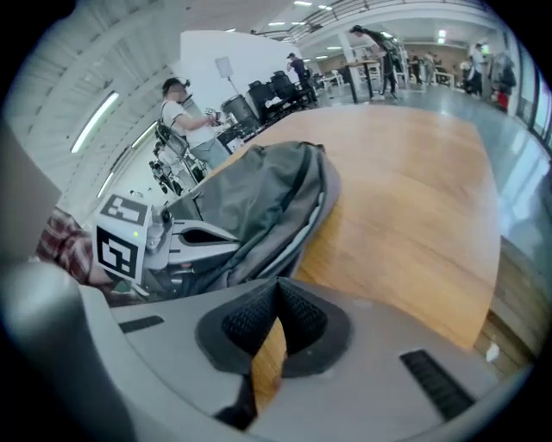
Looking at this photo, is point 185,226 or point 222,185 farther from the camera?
point 222,185

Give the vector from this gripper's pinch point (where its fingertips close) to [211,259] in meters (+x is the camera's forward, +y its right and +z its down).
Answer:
(0.053, -0.083, 0.005)

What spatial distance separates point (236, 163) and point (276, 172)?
211 millimetres

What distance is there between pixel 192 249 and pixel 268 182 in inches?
5.70

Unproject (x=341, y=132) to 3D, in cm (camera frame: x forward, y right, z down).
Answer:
(32.7, 18.9, -25.0)

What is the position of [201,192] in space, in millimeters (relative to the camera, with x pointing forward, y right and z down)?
(312, -204, -62)

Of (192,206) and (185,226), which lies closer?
(185,226)

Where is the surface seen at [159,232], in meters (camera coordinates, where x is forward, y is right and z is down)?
(0.128, -0.149, 0.020)

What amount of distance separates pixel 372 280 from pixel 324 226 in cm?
9.7

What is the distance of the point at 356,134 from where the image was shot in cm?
29.1

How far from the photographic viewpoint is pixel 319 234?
186 millimetres

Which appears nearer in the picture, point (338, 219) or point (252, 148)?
point (338, 219)

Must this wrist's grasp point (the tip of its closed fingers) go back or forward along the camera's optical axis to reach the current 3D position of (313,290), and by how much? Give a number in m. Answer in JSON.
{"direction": "back", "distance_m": 0.026}

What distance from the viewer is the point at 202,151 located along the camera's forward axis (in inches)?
48.70

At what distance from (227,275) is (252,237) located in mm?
64

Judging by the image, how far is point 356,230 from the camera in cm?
16.2

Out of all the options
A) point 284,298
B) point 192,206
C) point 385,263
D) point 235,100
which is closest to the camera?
point 284,298

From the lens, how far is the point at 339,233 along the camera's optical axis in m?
0.172

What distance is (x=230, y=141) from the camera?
4.809 ft

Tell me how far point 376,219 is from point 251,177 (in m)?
0.259

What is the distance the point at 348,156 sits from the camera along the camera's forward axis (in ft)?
0.833

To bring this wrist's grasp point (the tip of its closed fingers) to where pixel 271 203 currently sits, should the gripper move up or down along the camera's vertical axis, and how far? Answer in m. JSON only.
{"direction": "up", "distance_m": 0.072}

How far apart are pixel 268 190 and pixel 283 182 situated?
0.025 metres

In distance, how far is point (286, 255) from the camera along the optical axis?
0.455 feet

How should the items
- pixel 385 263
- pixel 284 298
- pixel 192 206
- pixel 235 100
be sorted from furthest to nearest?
pixel 235 100 → pixel 192 206 → pixel 385 263 → pixel 284 298

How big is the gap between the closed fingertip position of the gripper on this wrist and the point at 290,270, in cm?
5.3

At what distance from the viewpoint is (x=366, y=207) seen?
0.172 meters
